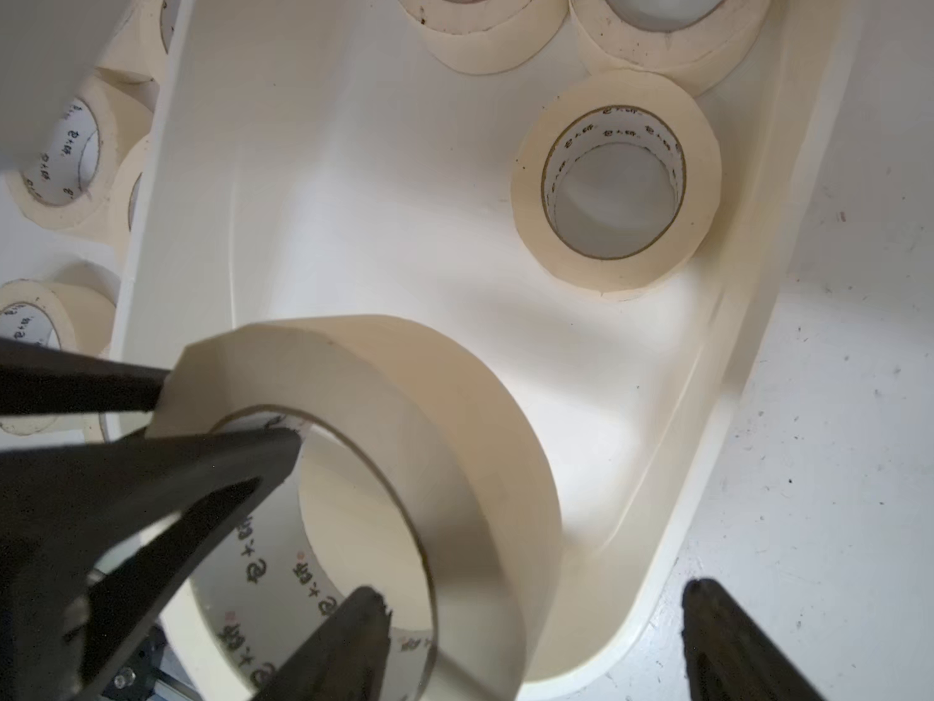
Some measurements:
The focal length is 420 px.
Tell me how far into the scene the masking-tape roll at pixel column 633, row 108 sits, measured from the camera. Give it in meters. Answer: 0.24 meters
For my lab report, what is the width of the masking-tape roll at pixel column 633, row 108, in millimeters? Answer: 113 millimeters
